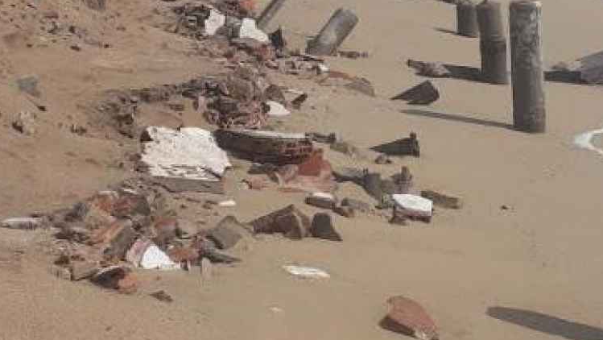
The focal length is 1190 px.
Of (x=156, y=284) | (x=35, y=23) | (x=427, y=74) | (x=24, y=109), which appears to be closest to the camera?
(x=156, y=284)

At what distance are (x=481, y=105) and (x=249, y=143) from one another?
14.0ft

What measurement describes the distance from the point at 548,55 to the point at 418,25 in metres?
2.18

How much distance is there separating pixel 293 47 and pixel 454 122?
3016 mm

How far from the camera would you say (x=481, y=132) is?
10561mm

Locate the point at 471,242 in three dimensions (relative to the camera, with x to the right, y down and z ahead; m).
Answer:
(1.04, 0.44, 7.24)

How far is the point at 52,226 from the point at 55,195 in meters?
0.72

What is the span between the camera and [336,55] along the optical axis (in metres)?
13.5

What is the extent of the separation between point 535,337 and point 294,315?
1.26 m

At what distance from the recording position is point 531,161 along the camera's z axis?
962 cm

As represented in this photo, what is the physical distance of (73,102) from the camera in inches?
351

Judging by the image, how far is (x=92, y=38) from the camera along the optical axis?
10994 millimetres

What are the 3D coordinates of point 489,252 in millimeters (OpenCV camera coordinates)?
(1130, 495, 7094)

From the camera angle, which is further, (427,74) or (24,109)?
(427,74)

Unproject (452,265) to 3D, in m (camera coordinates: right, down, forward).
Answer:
(0.85, 0.54, 6.72)

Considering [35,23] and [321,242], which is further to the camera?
[35,23]

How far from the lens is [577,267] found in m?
7.03

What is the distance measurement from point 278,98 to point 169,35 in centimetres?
252

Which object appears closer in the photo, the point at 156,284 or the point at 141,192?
the point at 156,284

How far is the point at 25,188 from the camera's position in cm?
662

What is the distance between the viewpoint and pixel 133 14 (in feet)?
42.0

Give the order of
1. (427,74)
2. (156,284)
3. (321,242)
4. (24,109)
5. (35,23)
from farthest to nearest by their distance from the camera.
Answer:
(427,74) → (35,23) → (24,109) → (321,242) → (156,284)

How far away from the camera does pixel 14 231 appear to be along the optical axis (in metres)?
5.76
